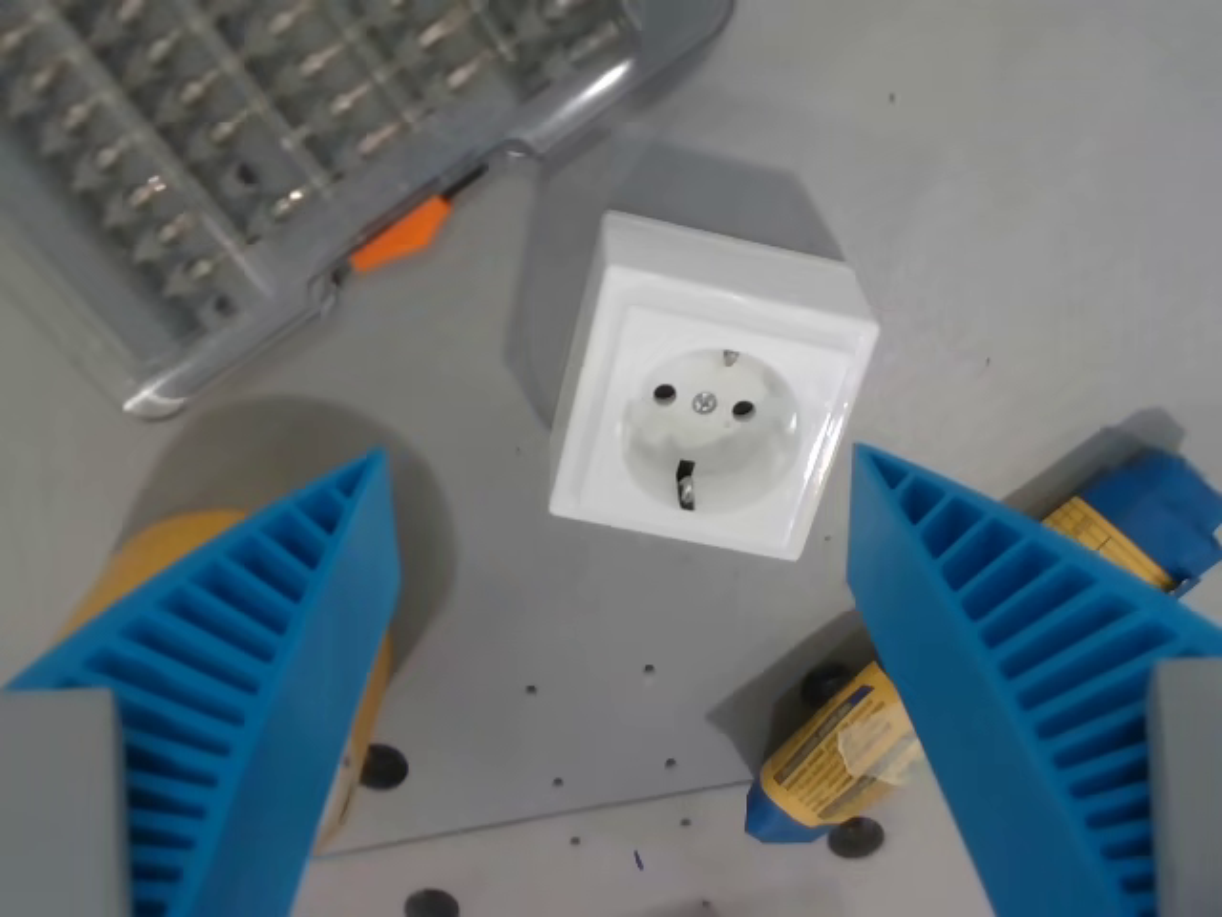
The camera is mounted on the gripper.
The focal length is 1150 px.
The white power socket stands 50 mm high.
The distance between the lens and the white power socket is 267 mm.
